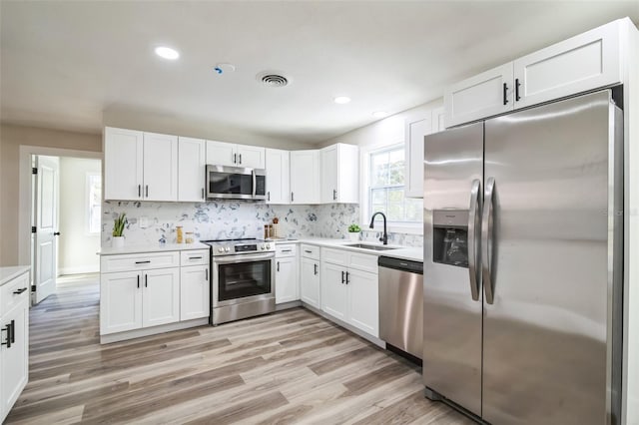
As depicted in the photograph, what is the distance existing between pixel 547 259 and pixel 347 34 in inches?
69.9

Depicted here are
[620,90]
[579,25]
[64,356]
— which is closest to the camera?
[620,90]

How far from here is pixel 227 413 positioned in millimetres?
2012

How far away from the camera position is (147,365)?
2.64 metres

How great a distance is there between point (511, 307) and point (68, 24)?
3130mm

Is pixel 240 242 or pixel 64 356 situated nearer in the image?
pixel 64 356

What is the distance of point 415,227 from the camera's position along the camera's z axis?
11.1ft

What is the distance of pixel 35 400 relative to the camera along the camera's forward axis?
7.00 ft

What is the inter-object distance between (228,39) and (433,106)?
2093 mm

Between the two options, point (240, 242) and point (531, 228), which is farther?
point (240, 242)

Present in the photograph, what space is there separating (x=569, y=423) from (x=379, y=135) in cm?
318

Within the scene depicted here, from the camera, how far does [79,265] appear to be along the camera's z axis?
6.41 metres

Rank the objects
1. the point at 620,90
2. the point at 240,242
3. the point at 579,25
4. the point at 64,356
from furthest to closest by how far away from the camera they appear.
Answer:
the point at 240,242 → the point at 64,356 → the point at 579,25 → the point at 620,90

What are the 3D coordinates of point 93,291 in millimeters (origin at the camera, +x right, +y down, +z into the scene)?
(-3689, 1295, 5086)

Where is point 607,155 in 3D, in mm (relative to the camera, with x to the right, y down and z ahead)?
(1286, -256, 1393)

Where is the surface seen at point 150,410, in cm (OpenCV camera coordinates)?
(-111, 129, 204)

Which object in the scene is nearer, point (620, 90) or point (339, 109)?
point (620, 90)

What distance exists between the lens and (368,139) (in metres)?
4.11

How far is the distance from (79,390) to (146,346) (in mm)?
768

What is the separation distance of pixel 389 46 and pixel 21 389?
11.5 feet

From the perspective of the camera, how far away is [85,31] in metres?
2.01

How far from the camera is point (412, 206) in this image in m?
3.53

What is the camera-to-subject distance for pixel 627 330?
1.50m
